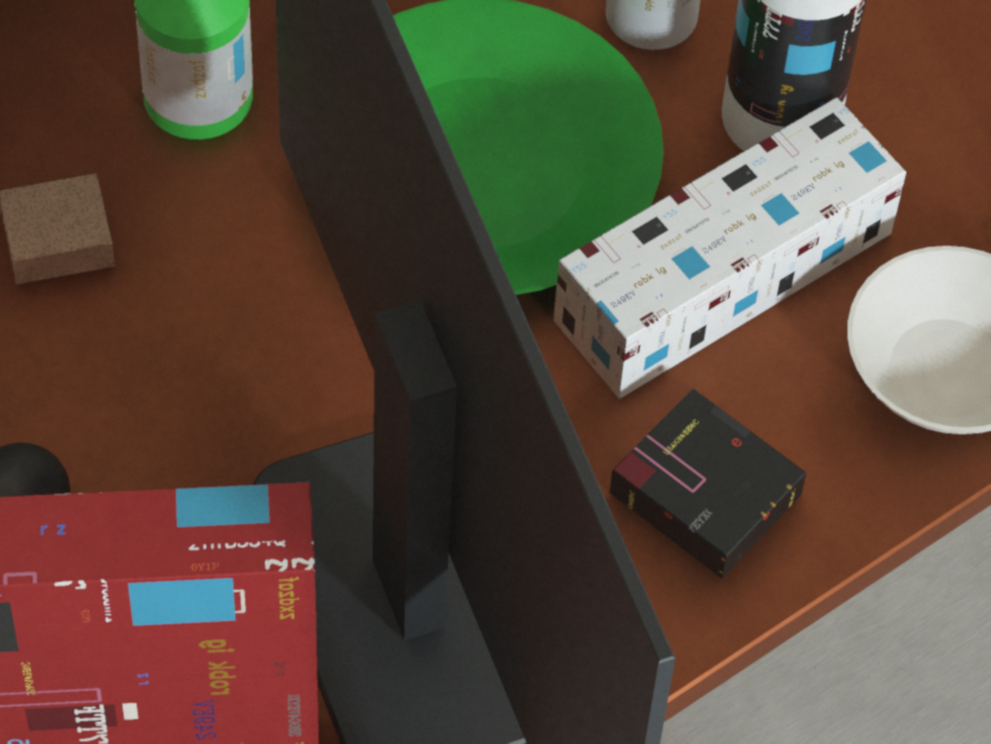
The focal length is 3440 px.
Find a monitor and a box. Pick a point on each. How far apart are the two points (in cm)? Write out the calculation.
Monitor: at (446, 444), depth ≈ 179.5 cm
Box: at (56, 229), depth ≈ 209.1 cm
Offset in the image plane ≈ 27.1 cm
Depth offset = 209.1 - 179.5 = 29.6 cm
Total distance = √(offset in the image plane² + depth offset²) = √(27.1² + 29.6²) = 40.1 cm
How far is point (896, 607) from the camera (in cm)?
305.6
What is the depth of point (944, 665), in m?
3.029
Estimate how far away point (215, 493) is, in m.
1.722
